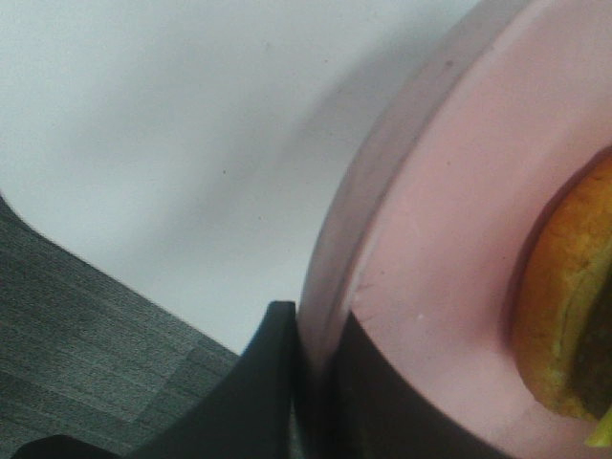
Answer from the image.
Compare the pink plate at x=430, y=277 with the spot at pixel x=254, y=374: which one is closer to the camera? The spot at pixel x=254, y=374.
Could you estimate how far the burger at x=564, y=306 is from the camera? Around 14.5 cm.
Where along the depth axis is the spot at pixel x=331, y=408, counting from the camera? About 8.9 cm from the camera.
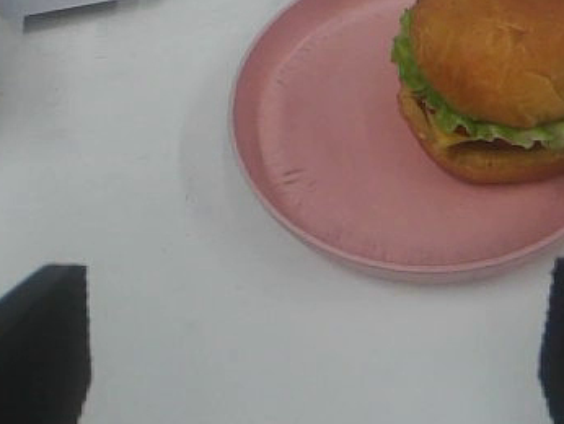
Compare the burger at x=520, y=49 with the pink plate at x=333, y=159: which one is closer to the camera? The burger.
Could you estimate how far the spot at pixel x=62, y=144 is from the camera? Around 47.6 cm.
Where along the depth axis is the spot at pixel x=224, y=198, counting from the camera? About 43.2 cm from the camera.
